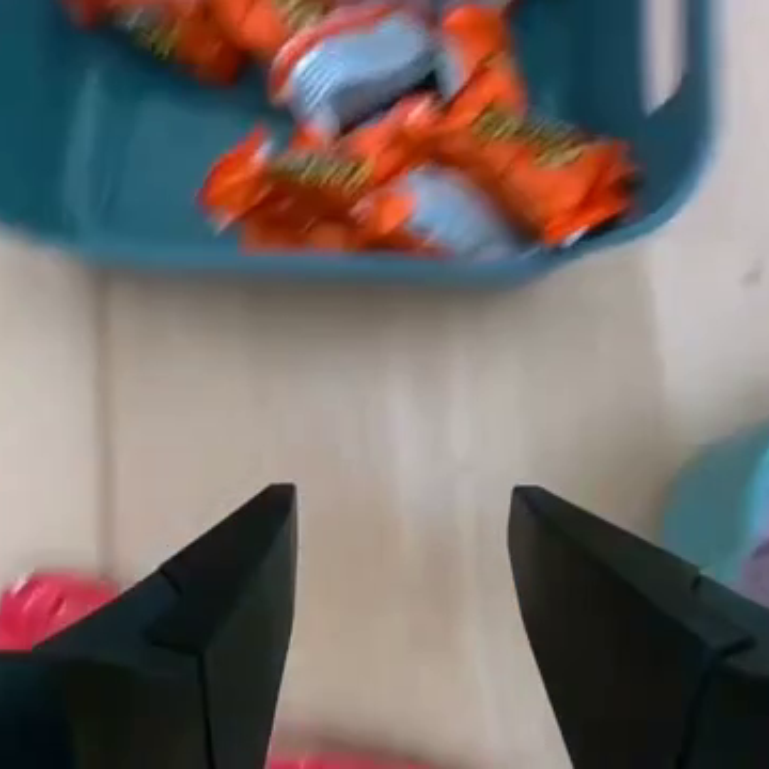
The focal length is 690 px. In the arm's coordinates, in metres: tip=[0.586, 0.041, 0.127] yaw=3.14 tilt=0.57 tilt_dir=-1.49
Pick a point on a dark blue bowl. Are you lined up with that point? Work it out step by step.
Dark blue bowl: at (300, 150)
Where the gripper would land: (395, 523)
Error right in the picture: about -0.028 m
Error up in the picture: about 0.109 m
Picture right, in the arm's axes = (cos(yaw), sin(yaw)) = (cos(3.14), sin(3.14)) = (-1.000, 0.002)
Picture up, in the arm's axes = (-sin(yaw), cos(yaw)) = (-0.002, -1.000)
Move = error right * picture right + error up * picture up = -0.028 * (-1.000, 0.002) + 0.109 * (-0.002, -1.000) = (0.028, -0.109) m
New position = tip + move = (0.586, 0.041) + (0.028, -0.109) = (0.614, -0.068) m
Distance to move = sqrt(0.028^2 + (-0.109)^2) = 0.113 m
Lined up (within 0.02 m)? 0.113 >= 0.02, so no
